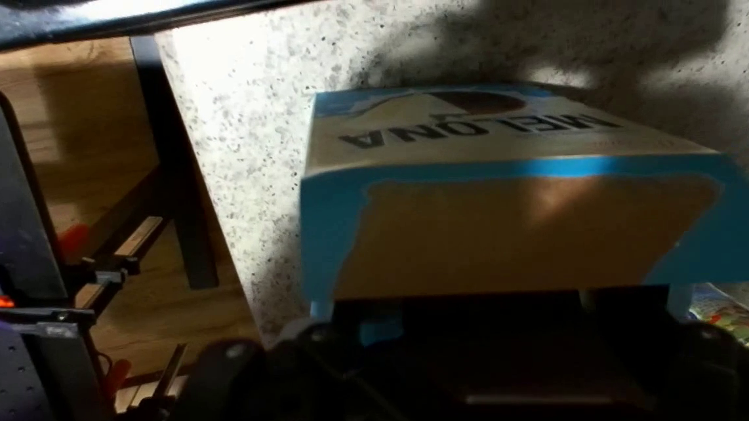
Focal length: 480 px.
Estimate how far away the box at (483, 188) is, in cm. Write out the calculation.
True span ≈ 12.2 cm
Edges: (300, 197), (744, 176)
Span in pixels = √((744 - 300)² + (197 - 176)²) = 444 px
Distance = focal length × true span / span in pixels = 480 × 12.2 / 444 = 13.2 cm
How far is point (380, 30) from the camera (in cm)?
31.9
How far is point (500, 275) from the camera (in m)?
0.123
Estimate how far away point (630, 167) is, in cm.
13.6
